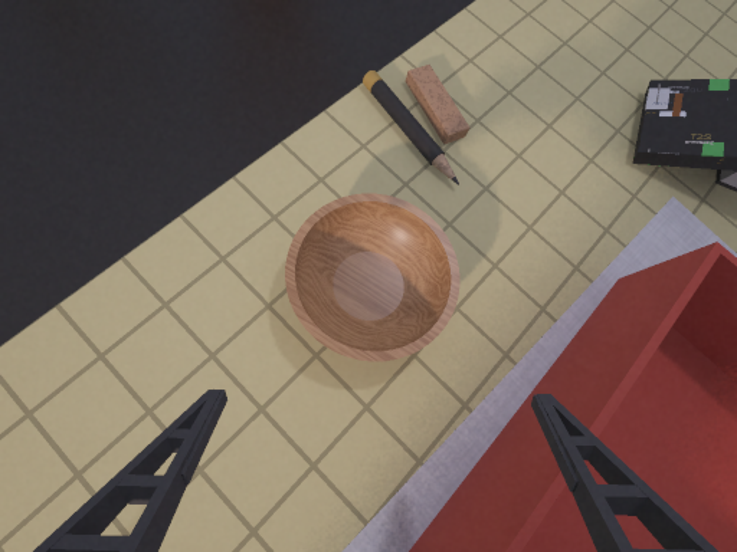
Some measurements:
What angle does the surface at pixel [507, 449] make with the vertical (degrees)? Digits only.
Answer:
0
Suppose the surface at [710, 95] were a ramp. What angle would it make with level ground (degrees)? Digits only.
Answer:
27
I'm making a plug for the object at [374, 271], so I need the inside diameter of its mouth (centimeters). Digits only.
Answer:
8
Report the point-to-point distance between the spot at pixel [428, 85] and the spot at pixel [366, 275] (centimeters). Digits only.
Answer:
15
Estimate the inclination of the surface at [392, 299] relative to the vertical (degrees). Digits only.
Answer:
89
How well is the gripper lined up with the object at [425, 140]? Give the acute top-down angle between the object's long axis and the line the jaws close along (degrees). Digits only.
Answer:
53
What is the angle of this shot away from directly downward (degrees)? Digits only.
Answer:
18
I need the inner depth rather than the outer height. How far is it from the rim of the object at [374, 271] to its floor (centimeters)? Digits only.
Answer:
3
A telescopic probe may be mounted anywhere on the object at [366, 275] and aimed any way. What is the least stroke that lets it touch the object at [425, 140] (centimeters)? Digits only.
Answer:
5
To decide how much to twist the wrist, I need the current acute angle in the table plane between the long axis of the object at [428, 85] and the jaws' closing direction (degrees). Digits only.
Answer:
63
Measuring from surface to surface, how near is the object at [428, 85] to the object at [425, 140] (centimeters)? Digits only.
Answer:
1
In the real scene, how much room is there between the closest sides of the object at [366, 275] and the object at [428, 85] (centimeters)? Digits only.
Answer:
7
